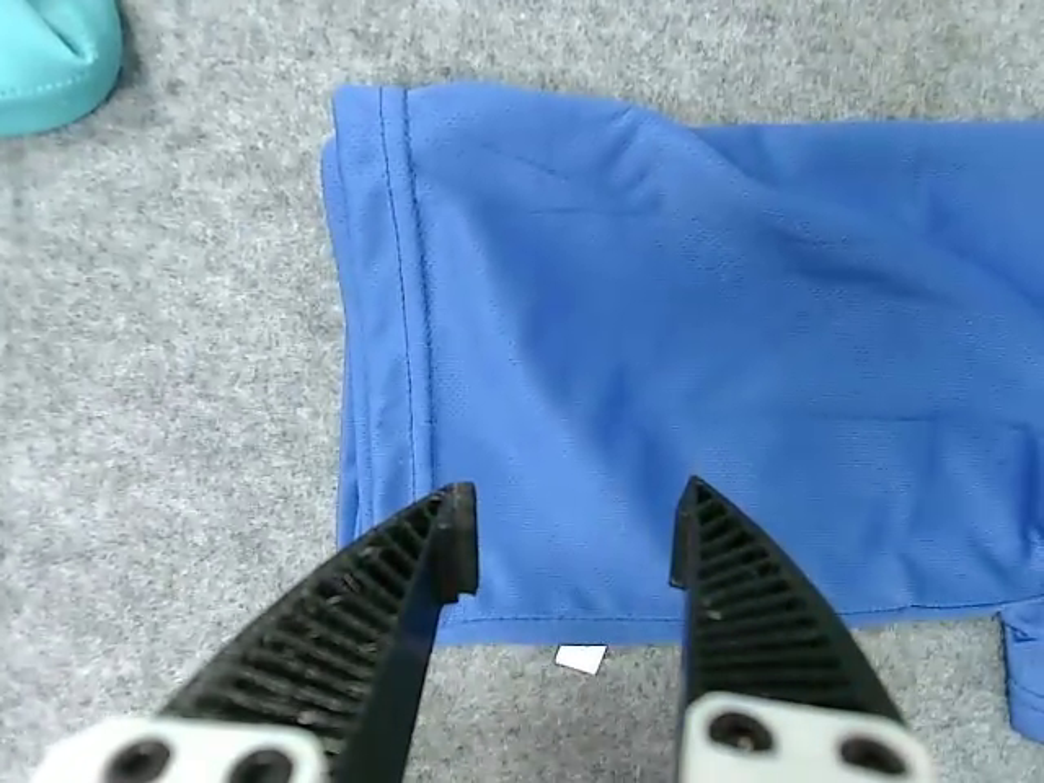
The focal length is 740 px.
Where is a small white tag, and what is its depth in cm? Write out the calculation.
Position in the image: (581, 659)
Edges: (555, 660), (602, 660)
Apparent span = 602 - 555 = 47 px
True span ≈ 1.4 cm
Distance from the camera = focal length · true span / apparent span = 740 · 1.4 / 47 = 22.0 cm
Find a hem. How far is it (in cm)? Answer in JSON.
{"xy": [393, 294], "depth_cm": 20.5}
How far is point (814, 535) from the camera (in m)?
0.224
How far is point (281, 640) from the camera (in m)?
0.090
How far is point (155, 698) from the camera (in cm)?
21.6
